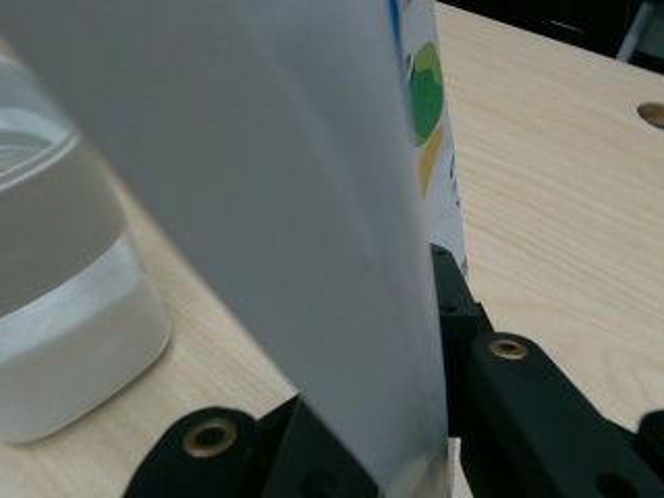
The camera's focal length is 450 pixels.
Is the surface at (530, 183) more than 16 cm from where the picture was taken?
Yes.
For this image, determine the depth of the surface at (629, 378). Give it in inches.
Maybe 7.4 in.
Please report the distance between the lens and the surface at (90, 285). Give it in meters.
I'd say 0.149 m.
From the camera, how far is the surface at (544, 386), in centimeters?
The surface at (544, 386) sits about 6.2 cm away.
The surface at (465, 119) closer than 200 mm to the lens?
No.
